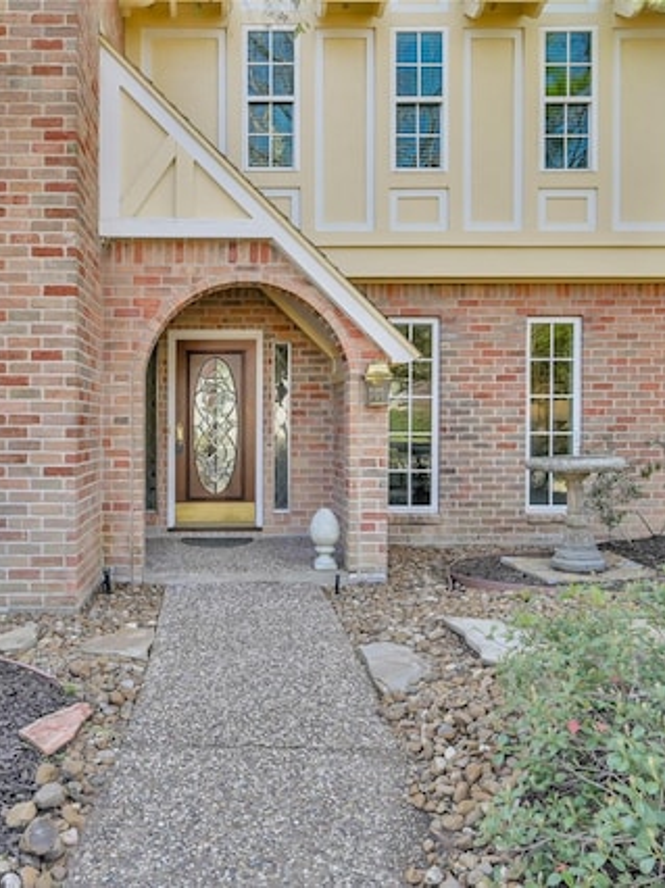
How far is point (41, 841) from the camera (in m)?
2.314
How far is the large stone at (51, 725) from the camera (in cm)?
298.6
